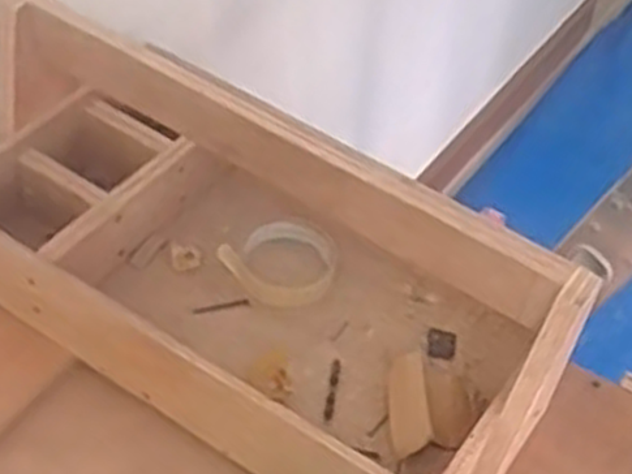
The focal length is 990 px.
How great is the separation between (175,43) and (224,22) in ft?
0.292

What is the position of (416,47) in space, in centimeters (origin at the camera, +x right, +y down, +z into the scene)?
(15.6, -29.5, 156.2)

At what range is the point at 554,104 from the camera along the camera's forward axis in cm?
216.8

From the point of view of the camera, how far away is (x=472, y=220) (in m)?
0.666

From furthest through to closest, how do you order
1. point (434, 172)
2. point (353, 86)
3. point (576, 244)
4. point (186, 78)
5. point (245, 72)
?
point (434, 172) → point (353, 86) → point (245, 72) → point (576, 244) → point (186, 78)

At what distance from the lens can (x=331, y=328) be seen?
2.695ft

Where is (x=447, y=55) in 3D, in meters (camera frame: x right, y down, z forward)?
(0.221, -0.305, 1.686)

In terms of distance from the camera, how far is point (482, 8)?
170.9 cm

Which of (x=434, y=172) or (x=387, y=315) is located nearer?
(x=387, y=315)

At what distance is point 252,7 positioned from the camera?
1.128 metres

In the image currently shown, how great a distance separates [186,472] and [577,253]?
0.363 m

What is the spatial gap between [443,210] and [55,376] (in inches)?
13.68

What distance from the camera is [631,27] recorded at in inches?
90.45

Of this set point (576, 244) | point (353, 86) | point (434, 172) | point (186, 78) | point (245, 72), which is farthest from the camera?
point (434, 172)

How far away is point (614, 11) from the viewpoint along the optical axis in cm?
231.9

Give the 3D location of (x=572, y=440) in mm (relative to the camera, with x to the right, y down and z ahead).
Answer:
(207, 164, 791)

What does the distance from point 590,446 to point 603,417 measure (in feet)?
0.104

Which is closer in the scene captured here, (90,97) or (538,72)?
(90,97)

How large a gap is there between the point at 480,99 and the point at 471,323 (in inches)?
44.78

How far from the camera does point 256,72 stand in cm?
120.3

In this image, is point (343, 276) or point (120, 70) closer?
point (120, 70)

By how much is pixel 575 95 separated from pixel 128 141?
151.5 cm

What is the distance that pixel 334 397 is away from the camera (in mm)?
780
